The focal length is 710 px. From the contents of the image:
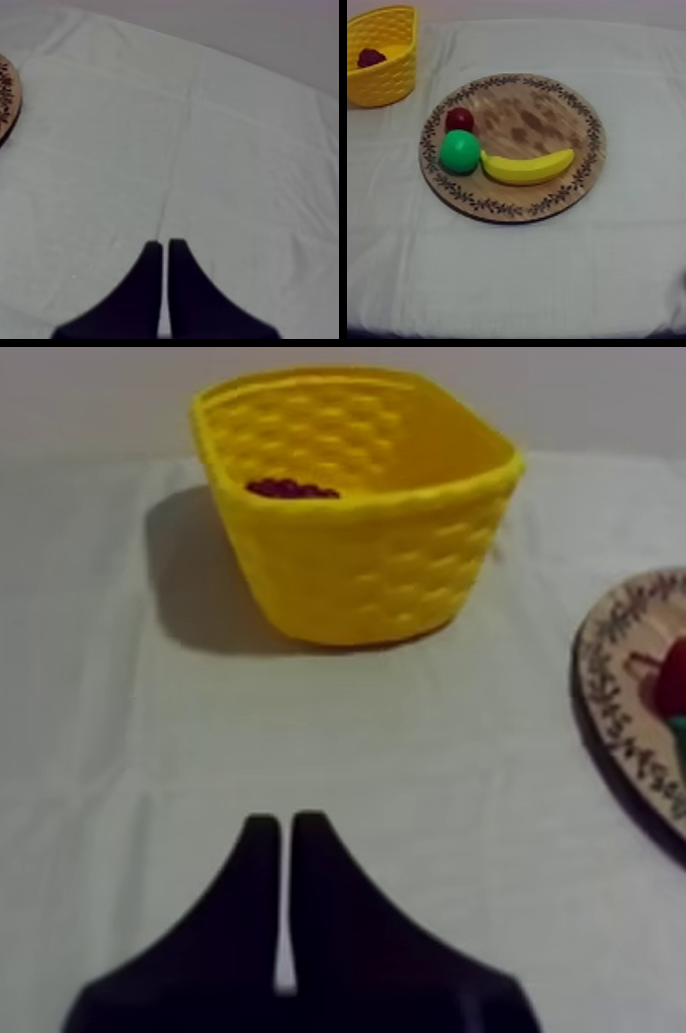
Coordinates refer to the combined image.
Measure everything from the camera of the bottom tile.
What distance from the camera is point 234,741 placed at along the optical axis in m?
0.382

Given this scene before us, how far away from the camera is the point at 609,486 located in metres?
0.636

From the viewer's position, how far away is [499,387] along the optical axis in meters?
0.644

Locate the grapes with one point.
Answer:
(292, 489)

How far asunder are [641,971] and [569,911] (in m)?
0.046

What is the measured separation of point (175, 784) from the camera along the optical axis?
358mm

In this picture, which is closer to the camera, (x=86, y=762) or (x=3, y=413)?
(x=86, y=762)

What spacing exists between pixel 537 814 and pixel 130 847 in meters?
0.205

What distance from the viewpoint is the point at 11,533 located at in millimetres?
547

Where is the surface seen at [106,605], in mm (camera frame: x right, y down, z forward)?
(-164, -60, 471)

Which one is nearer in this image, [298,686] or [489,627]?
[298,686]

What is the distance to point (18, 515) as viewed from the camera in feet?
1.865

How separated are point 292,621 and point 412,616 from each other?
0.073 m

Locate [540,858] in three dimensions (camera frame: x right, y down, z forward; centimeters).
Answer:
(9.8, 8.2, 33.0)

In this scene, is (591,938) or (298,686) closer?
(591,938)

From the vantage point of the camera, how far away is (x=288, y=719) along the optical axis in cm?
39.5

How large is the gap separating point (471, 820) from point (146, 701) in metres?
0.196

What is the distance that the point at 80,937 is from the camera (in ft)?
0.946
